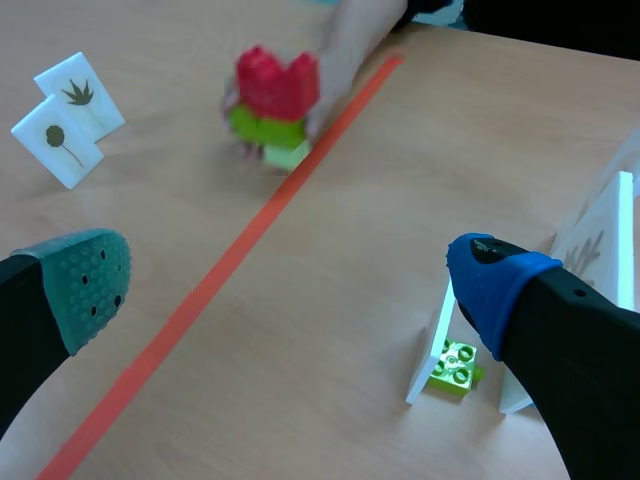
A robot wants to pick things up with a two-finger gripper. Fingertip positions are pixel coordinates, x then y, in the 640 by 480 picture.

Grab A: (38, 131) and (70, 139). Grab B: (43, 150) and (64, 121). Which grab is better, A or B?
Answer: A

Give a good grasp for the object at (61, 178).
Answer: [[30, 166], [76, 107]]

